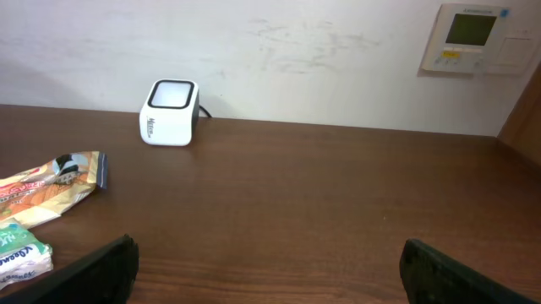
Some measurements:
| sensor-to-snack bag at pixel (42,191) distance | 32.6 cm |
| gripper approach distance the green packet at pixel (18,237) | 12.6 cm |
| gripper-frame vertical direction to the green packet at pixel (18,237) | down |
